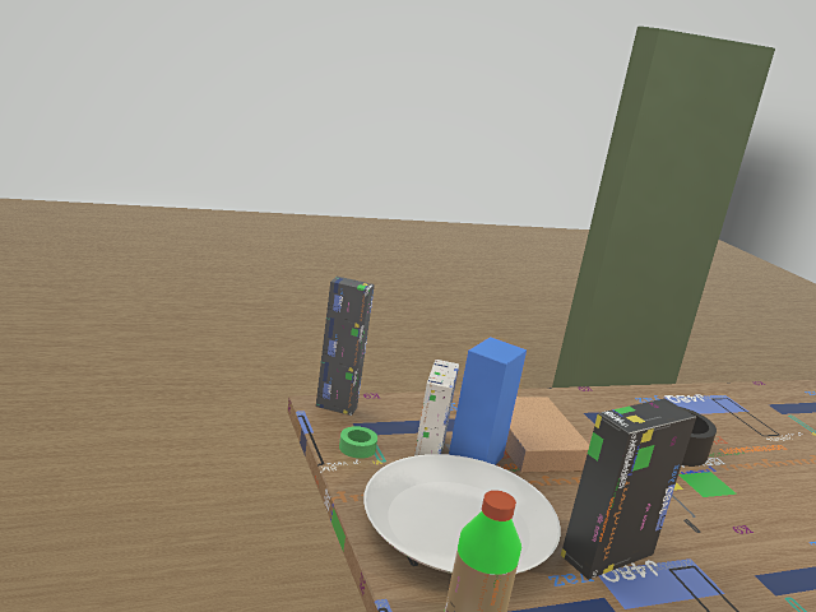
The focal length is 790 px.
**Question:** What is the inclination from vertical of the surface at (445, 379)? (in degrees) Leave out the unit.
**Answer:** 89

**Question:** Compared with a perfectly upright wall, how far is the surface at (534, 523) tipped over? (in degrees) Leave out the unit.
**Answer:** 61

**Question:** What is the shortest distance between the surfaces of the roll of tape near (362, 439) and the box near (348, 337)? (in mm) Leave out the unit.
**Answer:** 62

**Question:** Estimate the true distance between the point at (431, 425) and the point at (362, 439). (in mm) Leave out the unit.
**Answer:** 109

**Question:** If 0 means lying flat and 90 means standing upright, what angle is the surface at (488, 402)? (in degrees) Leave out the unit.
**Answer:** 90

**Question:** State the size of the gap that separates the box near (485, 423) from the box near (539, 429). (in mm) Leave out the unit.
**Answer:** 11

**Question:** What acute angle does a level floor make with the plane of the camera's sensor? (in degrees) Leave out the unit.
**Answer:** 70

